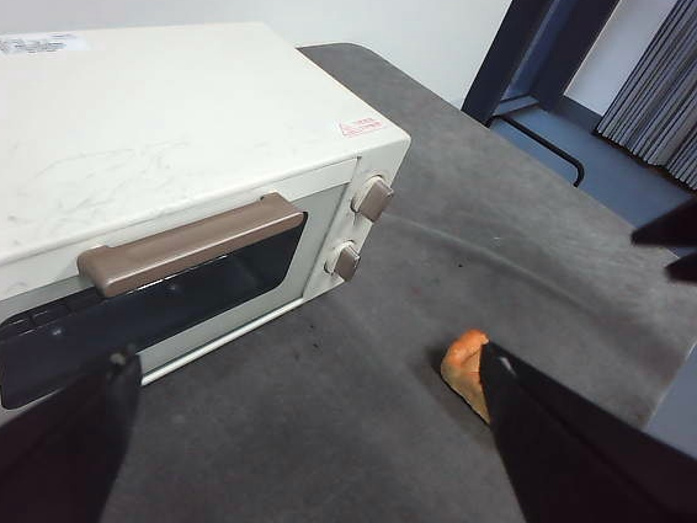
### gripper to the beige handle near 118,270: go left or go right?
left

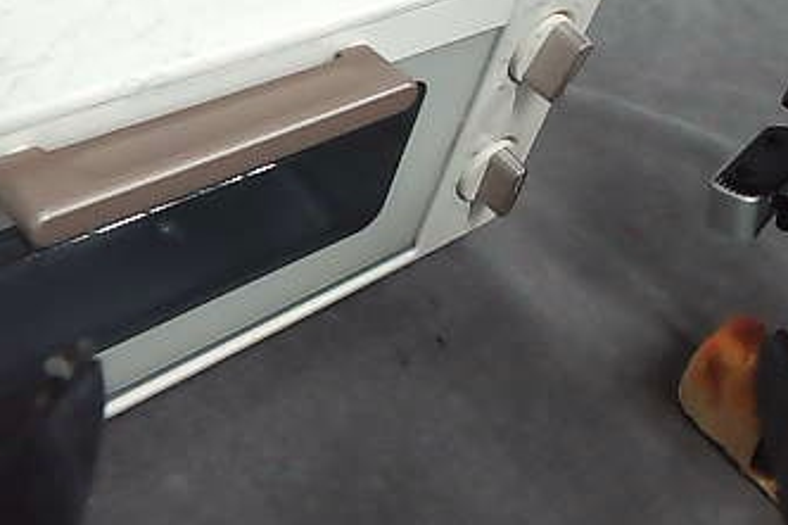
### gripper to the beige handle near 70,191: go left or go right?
left

